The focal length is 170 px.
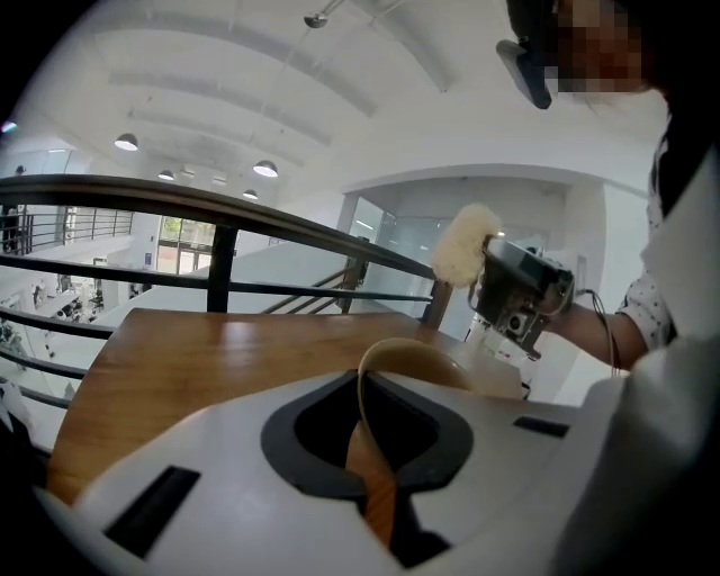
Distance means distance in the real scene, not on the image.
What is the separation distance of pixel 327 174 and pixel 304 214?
1.378m

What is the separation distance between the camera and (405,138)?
6.283 feet

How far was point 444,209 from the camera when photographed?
131.55 inches

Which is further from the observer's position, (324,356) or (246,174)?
(246,174)

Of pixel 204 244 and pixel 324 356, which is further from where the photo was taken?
pixel 204 244

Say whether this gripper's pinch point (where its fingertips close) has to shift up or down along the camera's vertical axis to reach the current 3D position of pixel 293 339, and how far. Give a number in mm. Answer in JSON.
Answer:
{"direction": "down", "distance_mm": 60}

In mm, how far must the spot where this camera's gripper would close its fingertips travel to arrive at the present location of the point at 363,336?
368

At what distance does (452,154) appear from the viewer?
1.428 m

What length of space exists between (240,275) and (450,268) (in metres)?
2.010

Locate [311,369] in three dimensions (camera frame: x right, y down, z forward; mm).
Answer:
(-84, 144, 275)

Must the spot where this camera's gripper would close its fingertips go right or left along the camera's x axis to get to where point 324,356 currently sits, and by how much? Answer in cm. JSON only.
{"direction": "left", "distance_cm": 7.8}

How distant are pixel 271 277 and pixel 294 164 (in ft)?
15.184

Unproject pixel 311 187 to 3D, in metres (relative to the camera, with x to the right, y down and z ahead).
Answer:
(-1.291, -2.696, 4.094)

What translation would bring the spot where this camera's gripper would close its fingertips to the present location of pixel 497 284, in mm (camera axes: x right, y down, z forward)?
(142, -57, 45)

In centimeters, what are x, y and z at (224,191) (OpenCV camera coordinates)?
(-474.5, -337.9, 459.0)

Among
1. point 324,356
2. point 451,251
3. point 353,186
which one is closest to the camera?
point 451,251

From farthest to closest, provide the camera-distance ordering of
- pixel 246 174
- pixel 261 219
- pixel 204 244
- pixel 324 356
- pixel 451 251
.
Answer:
pixel 204 244 → pixel 246 174 → pixel 261 219 → pixel 324 356 → pixel 451 251

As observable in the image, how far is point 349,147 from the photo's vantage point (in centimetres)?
294.2

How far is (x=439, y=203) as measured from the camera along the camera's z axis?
3.399 m

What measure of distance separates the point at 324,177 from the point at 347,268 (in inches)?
100.62

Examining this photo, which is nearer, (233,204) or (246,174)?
(233,204)

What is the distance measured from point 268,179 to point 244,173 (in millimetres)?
907

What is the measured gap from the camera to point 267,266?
182.7cm

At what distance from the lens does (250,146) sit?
351.0 centimetres

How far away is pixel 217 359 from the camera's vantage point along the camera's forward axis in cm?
21.1

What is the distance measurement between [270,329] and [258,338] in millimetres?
50

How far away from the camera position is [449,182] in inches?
122.26
